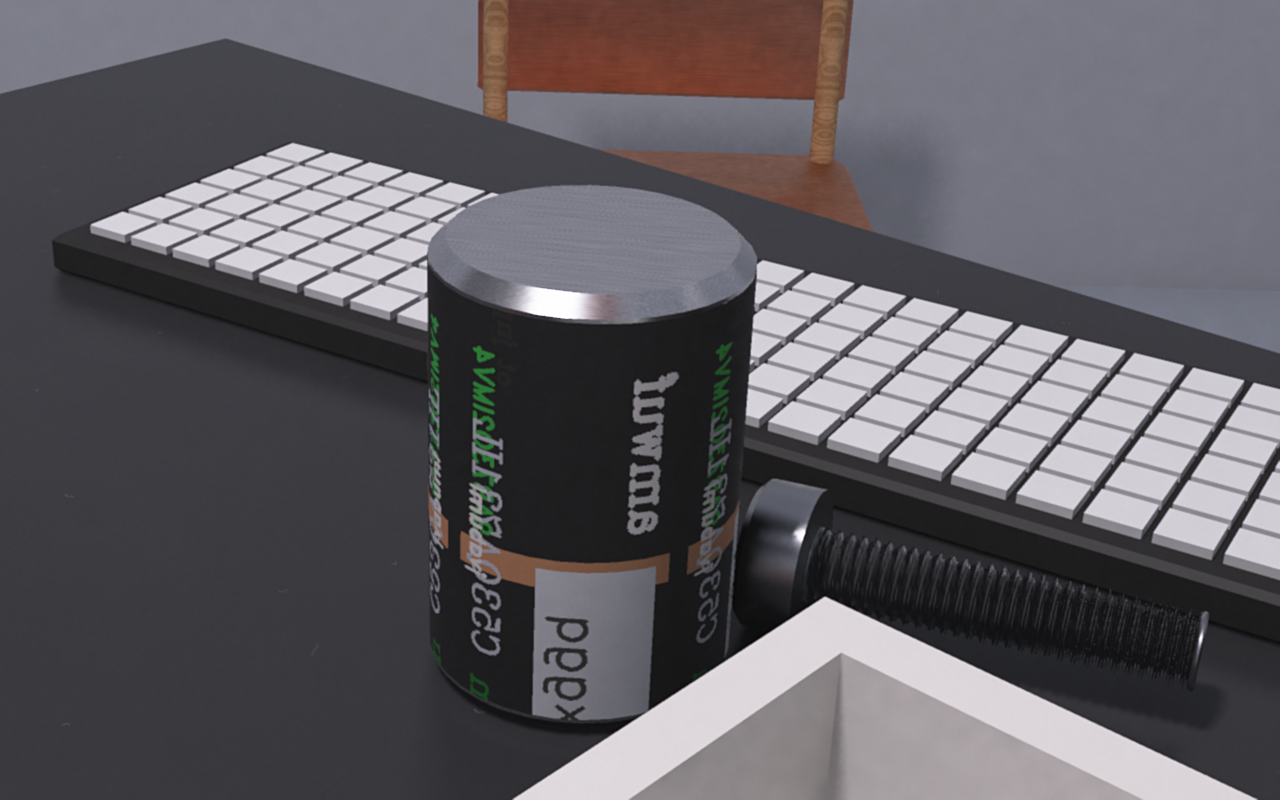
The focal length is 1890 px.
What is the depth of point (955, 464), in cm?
53.8
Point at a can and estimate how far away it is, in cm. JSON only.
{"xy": [585, 447], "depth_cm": 40.5}
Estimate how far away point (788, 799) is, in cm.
34.4
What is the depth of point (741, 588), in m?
0.464
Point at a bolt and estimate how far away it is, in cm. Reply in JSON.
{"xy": [939, 591], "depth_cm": 45.8}
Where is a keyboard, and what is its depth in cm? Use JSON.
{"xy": [822, 386], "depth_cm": 57.3}
